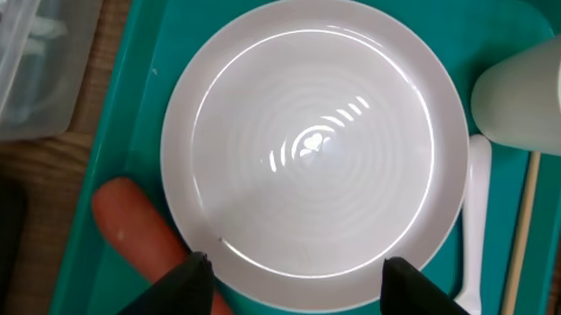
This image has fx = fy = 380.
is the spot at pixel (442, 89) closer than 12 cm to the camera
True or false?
false
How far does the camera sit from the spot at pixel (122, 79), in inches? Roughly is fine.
9
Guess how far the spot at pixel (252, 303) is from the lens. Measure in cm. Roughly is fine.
24
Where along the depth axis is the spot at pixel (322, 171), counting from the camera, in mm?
244
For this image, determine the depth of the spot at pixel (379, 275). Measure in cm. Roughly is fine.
24
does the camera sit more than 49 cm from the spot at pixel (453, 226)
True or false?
false
